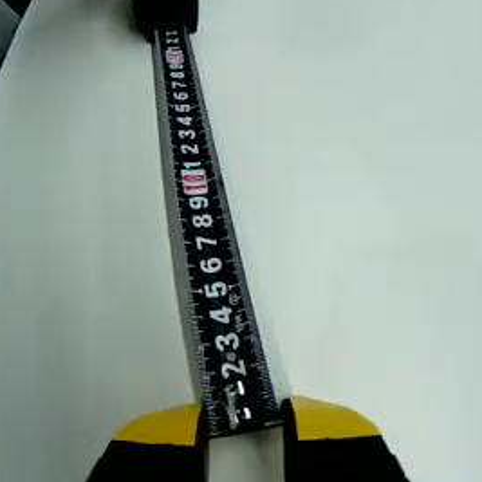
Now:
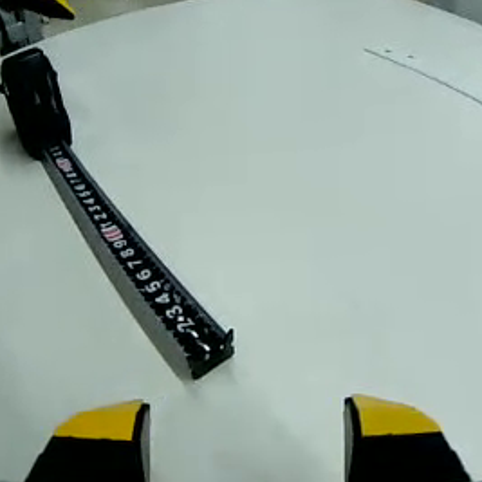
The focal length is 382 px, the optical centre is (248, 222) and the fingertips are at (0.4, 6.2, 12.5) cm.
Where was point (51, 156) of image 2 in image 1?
[163, 42]
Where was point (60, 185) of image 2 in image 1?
[159, 83]
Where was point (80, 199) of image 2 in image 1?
[173, 114]
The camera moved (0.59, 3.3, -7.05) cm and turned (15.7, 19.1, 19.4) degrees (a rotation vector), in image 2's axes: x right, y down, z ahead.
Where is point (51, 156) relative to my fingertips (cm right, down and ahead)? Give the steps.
Match in image 1: (163, 42)
Lens distortion: too large to triangulate
Estimated depth ≈ 28.2 cm
Right of the camera ≈ -16.2 cm
Down from the camera ≈ -5.5 cm
Offset = (right, down, depth) - fingertips = (-16.2, -5.5, 28.2) - (0.4, 6.2, 12.5) = (-16.6, -11.7, 15.7) cm
Is that point where the fingertips would close? no
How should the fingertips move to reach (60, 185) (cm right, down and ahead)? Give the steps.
Match in image 1: (159, 83)
Lens distortion: too large to triangulate
Estimated depth ≈ 26.1 cm
Right of the camera ≈ -14.1 cm
Down from the camera ≈ -2.8 cm
Offset = (right, down, depth) - fingertips = (-14.1, -2.8, 26.1) - (0.4, 6.2, 12.5) = (-14.5, -9.0, 13.6) cm
Is that point where the fingertips would close? no
